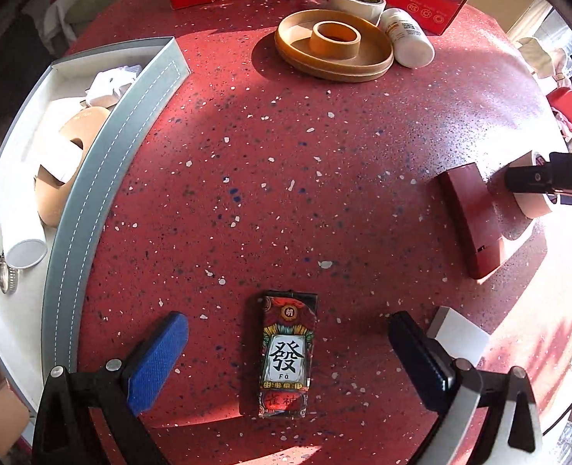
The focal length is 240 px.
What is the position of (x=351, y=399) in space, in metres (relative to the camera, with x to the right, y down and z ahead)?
(0.031, 0.079, 0.090)

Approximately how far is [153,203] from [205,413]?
0.11 metres

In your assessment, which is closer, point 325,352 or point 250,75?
point 325,352

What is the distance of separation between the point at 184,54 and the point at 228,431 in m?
0.24

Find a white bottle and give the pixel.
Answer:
(408,35)

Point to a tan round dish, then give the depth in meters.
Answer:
(332, 47), 0.110 meters

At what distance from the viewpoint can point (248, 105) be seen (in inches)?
4.50

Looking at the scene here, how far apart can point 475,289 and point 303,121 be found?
13.1 cm

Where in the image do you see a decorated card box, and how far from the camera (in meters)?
(287, 353), 0.090 meters

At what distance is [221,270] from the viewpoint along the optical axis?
100 millimetres

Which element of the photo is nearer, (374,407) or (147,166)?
(374,407)

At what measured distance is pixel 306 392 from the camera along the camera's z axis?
0.281 feet

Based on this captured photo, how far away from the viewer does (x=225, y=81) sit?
0.12 m

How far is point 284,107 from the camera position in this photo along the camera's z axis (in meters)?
0.11

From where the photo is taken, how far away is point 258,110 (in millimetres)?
114

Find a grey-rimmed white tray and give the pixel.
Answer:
(100, 174)

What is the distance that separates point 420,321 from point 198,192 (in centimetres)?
12.4

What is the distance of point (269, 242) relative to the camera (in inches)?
4.00

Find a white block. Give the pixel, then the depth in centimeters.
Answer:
(460, 336), 8.9 centimeters

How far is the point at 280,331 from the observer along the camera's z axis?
92mm

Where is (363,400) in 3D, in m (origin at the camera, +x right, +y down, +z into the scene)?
(0.038, 0.081, 0.089)

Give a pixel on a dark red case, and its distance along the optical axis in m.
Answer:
(473, 217), 0.099 m
